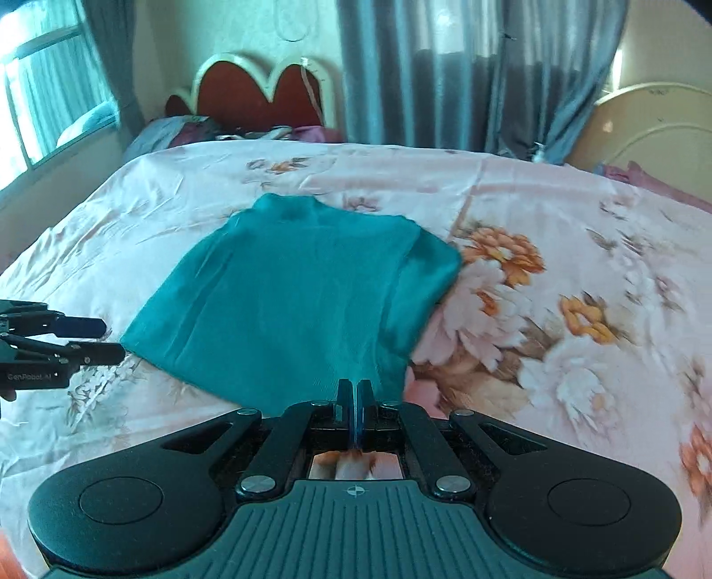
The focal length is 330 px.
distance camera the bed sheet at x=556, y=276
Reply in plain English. 292mm, roughly.
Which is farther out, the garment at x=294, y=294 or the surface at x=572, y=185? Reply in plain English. The surface at x=572, y=185 is more distant.
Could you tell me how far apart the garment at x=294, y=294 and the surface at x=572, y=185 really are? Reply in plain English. They're about 463mm apart.
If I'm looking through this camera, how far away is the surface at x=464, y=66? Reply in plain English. Looks like 1116mm.
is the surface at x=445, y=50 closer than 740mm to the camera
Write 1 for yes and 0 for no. 0
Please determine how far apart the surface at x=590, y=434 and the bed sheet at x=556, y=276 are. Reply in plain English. That's roughly 171mm.
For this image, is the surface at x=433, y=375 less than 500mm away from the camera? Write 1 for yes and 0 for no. 1
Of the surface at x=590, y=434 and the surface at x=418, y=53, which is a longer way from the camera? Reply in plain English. That's the surface at x=418, y=53.
